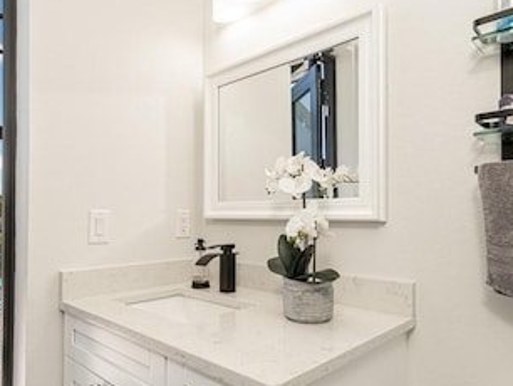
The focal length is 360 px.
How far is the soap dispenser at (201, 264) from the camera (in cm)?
161.2
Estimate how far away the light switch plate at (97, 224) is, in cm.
138.6
